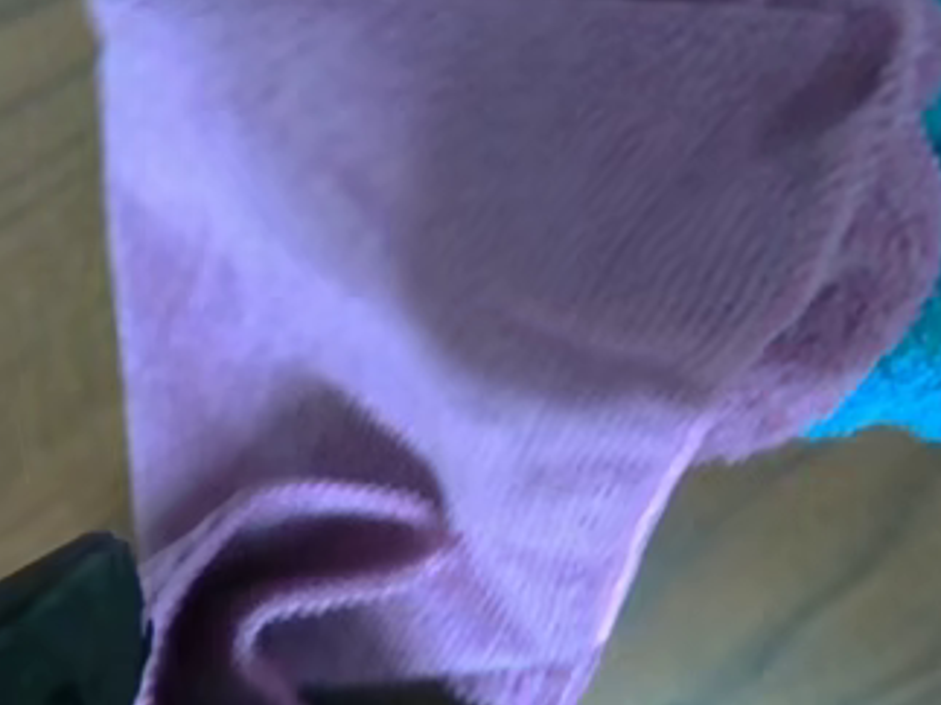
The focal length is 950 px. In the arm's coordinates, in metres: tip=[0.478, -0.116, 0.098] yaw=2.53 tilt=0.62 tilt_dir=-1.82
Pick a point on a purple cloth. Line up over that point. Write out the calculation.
Purple cloth: at (528, 27)
Spot straight below the gripper: (668, 524)
Gap right in the image ≈ -0.011 m
Gap up in the image ≈ 0.070 m
Image right, in the arm's axes = (cos(yaw), sin(yaw)) = (cos(2.53), sin(2.53)) = (-0.819, 0.574)
Image up, in the arm's axes = (-sin(yaw), cos(yaw)) = (-0.574, -0.819)
Move = gap right × image right + gap up × image up = -0.011 × (-0.819, 0.574) + 0.070 × (-0.574, -0.819) = (-0.031, -0.064) m
New position = tip + move = (0.478, -0.116) + (-0.031, -0.064) = (0.447, -0.180) m
Length of the move = √((-0.031)² + (-0.064)²) = 0.071 m
Lined up to begin with (within 0.02 m)? 0.071 ≥ 0.02, so no
